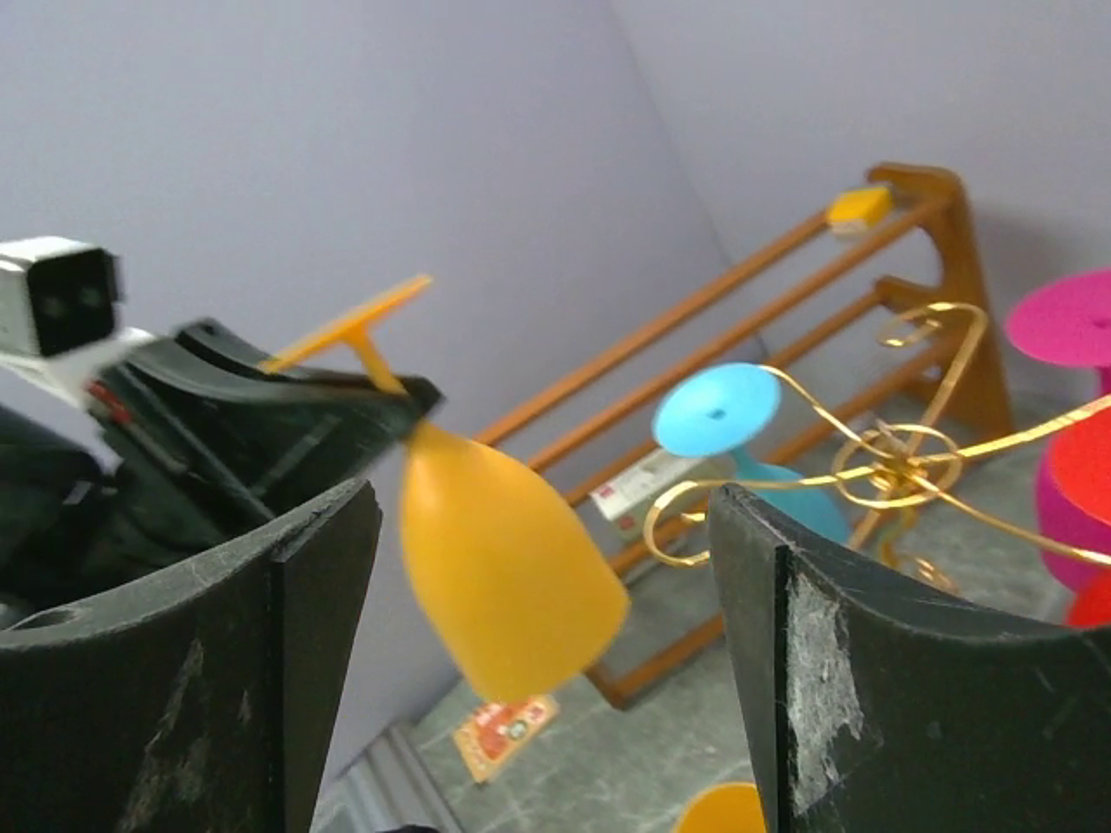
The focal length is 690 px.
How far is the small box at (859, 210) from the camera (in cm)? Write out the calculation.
Physical size: about 5.3 cm
Endpoints: (827, 217), (892, 204)
Size in pixels = sqrt((892 - 827)^2 + (217 - 204)^2) = 66 px
Depth = focal length * physical size / size in pixels = 690 * 5.3 / 66 = 55.4 cm
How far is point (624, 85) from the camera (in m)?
0.82
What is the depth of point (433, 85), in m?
0.71
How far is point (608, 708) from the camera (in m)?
0.69
